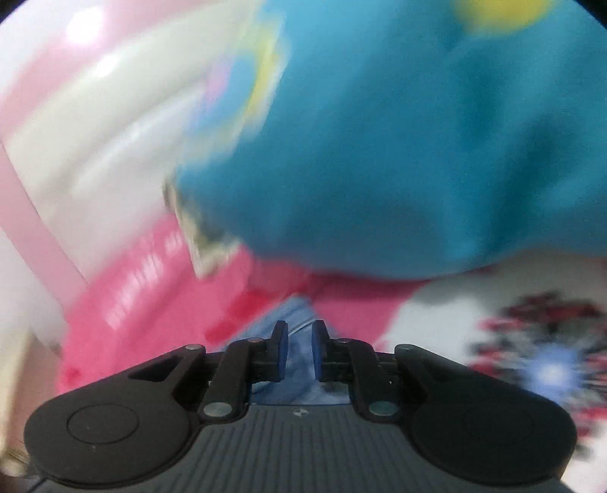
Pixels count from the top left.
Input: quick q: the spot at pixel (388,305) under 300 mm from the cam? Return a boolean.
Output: True
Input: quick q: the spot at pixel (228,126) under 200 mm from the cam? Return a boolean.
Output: True
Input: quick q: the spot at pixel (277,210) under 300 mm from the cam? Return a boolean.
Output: True
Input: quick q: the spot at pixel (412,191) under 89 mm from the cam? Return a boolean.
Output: False
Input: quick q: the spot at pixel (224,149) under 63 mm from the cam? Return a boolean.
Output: False
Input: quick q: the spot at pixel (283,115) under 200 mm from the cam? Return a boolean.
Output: True
